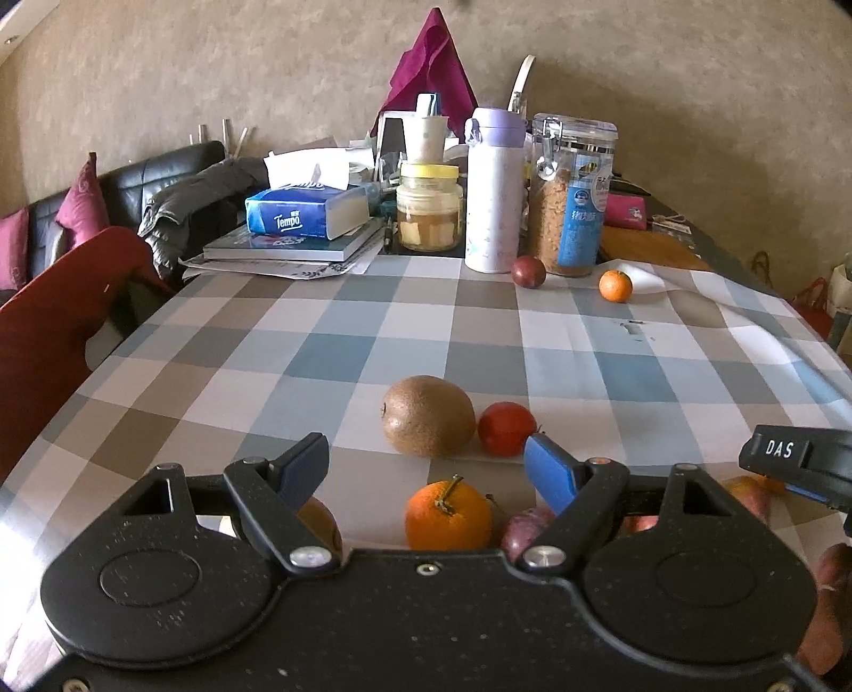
How wide does the kiwi located at (427, 414) measure in meters? Return JSON.
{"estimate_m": 0.054}
Please tell me whether the yellow-lidded jar or the red tomato is farther from the camera. Return JSON.
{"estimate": "yellow-lidded jar"}
Distance, the yellow-lidded jar located at (430, 193) to the small orange located at (448, 515) in meters? Return JSON.
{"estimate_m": 0.403}
When you look at this picture and think about how far things are from the camera, which would you say is nearer, the kiwi located at (427, 414) or the small orange located at (448, 515)? Return JSON.
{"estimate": "small orange"}
